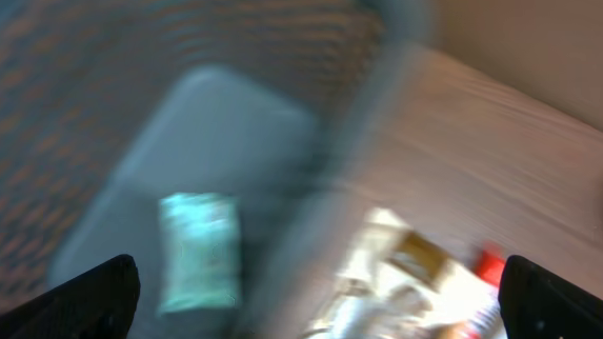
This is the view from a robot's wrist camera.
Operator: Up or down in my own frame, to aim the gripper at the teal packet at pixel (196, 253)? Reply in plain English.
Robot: In the gripper's frame, pointing straight at the teal packet at pixel (196, 253) requires the gripper to move down.
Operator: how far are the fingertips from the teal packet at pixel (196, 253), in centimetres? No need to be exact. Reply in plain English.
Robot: Right now, the teal packet at pixel (196, 253) is 36 centimeters from the gripper tips.
